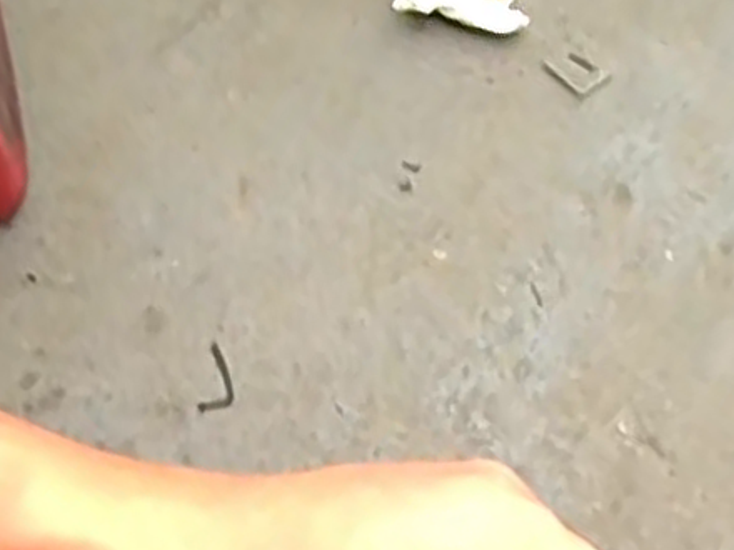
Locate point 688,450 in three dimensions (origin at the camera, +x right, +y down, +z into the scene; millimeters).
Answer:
(151, 83, 532)

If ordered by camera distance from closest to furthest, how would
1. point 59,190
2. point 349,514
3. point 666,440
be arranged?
point 349,514, point 666,440, point 59,190

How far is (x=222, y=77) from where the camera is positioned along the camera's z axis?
0.629 metres

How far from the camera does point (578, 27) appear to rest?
637mm

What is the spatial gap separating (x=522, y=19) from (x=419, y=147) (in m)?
0.094

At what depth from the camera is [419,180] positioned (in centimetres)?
59.4

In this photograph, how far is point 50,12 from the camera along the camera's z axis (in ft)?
2.091

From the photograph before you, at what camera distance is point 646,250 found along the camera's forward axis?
22.74 inches

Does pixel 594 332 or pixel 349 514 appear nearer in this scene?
pixel 349 514

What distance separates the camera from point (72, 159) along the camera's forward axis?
594mm

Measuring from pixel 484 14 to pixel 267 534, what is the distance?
1.487ft

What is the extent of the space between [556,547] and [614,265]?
1.200ft

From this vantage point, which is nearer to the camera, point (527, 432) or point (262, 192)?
point (527, 432)

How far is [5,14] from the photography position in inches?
24.77

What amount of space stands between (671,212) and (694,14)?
13.0cm

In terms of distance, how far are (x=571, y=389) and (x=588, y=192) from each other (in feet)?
0.357

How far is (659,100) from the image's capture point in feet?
2.021

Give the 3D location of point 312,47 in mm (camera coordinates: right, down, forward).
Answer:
(-30, -127, 638)

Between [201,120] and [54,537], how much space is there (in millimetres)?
418

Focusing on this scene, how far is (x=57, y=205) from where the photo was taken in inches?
23.12

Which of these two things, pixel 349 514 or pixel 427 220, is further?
pixel 427 220

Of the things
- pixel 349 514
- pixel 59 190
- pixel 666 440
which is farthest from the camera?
pixel 59 190

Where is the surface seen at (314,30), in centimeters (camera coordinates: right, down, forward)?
(-3.0, -13.7, 64.4)
